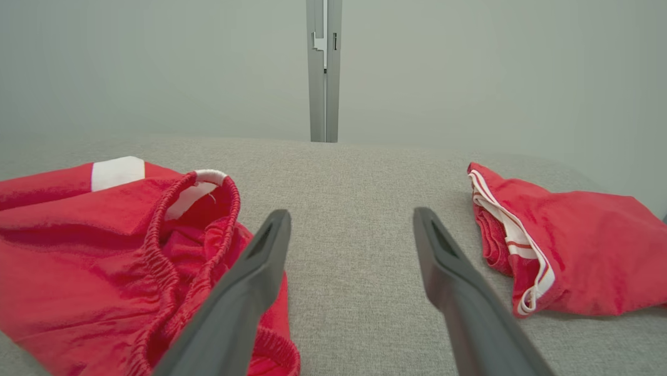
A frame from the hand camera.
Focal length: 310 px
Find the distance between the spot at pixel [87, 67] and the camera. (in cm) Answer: about 69.6 cm
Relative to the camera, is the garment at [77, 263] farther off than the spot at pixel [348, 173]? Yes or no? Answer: no
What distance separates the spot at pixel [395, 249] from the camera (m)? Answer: about 0.276 m
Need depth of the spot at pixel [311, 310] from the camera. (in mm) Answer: about 224 mm
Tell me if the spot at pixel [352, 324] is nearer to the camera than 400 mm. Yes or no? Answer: yes
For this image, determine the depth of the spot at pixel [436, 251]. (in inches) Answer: about 3.4 in
